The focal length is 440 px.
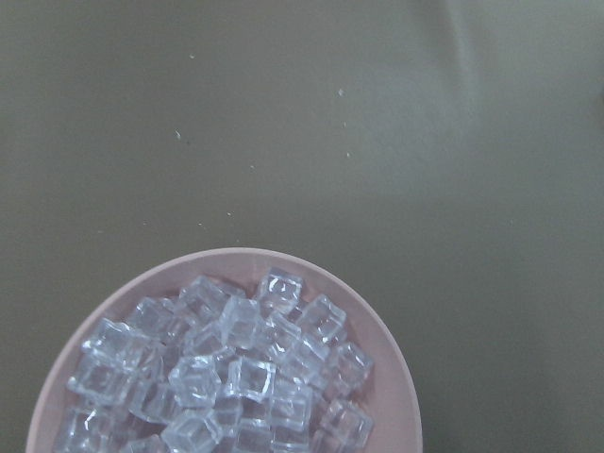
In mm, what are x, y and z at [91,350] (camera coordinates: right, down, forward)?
(-111, 64, 231)

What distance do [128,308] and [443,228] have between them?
0.285 meters

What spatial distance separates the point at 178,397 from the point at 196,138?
219 millimetres

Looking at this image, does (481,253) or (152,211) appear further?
(481,253)

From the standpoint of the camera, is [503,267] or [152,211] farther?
[503,267]

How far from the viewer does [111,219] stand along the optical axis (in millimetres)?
343

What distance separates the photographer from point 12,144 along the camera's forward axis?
0.344 m

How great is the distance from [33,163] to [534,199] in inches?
18.10

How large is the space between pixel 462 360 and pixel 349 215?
0.513ft

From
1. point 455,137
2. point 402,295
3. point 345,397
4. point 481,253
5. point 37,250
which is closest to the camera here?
point 345,397

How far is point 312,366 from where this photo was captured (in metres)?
0.271

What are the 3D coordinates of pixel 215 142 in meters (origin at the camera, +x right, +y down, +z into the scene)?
(-0.076, -0.075, 0.385)

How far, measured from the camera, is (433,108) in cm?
45.6

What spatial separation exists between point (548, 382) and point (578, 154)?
0.838 ft

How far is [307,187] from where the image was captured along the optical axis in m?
0.392

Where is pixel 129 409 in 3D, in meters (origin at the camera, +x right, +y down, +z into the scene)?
(-0.093, 0.097, 0.236)

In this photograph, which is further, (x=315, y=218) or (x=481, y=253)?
(x=481, y=253)

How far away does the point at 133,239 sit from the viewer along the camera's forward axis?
342mm

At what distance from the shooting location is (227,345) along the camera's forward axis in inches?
10.45

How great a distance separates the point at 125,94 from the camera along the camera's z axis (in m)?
0.380

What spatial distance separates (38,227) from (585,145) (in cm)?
54.8

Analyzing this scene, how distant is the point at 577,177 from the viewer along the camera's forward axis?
0.471 meters

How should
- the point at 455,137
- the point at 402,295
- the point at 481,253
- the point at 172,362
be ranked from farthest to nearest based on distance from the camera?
the point at 455,137, the point at 481,253, the point at 402,295, the point at 172,362
